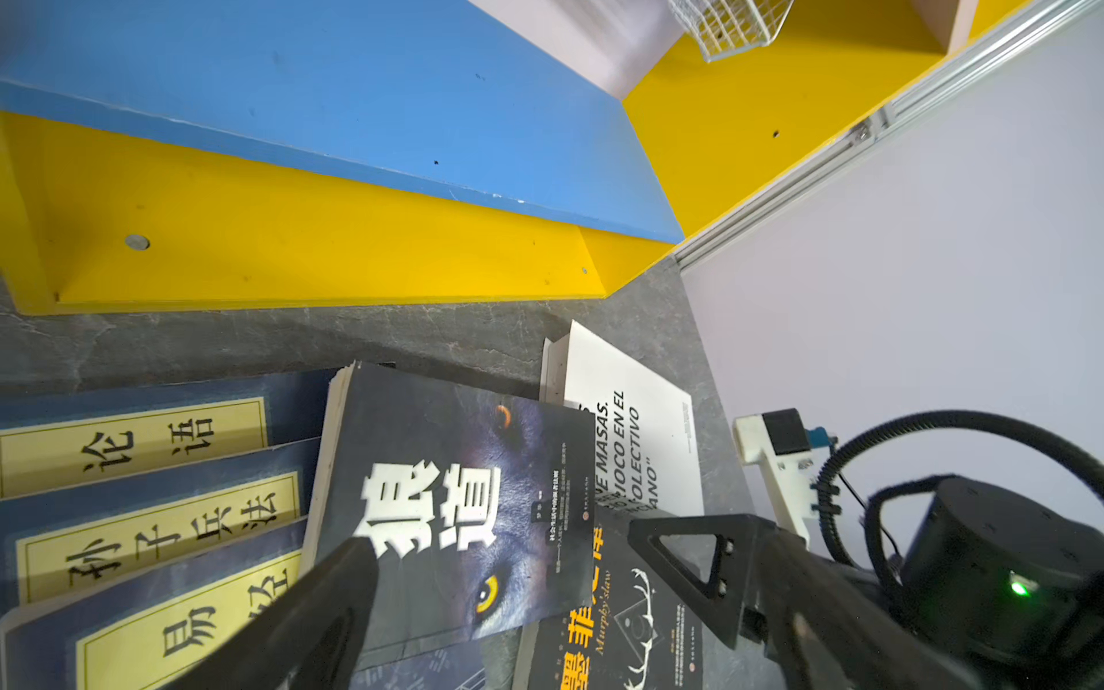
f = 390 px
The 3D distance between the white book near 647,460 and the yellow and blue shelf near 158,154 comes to 46 centimeters.
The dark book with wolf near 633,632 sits 35 centimeters from the camera.
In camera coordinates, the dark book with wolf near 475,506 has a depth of 26 centimeters.
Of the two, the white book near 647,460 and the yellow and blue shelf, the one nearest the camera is the yellow and blue shelf.
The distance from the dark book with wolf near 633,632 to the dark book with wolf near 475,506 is 21 centimeters.
